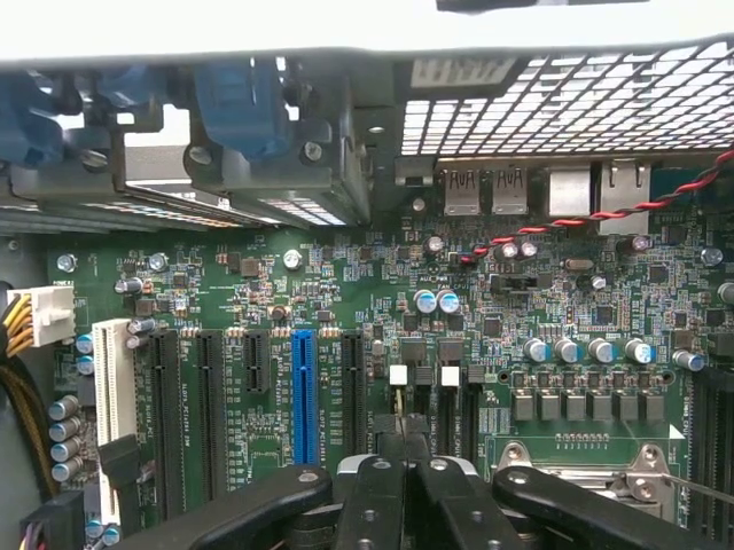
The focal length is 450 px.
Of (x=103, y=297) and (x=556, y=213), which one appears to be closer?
(x=556, y=213)

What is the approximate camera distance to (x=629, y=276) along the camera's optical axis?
184 mm

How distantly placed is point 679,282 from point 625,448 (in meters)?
0.073

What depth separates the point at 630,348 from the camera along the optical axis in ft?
0.596

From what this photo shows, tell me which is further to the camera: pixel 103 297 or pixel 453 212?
pixel 103 297

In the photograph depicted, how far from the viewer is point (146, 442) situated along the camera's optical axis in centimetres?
20.0

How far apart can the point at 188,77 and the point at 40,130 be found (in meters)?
0.027

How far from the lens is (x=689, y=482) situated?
168mm

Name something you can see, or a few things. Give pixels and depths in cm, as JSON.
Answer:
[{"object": "motherboard", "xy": [345, 298], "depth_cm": 19.1}]

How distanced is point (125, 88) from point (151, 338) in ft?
0.452

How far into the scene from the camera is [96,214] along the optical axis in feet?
0.375

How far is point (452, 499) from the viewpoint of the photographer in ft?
0.290

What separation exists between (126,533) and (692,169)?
0.267 meters

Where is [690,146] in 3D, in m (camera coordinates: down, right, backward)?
(-0.043, 0.104, -0.143)

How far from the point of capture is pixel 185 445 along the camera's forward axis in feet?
0.652

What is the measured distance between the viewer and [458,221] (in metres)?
0.185

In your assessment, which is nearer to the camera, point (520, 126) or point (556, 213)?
point (520, 126)

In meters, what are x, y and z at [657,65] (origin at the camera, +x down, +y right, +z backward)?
(-0.039, 0.052, -0.080)
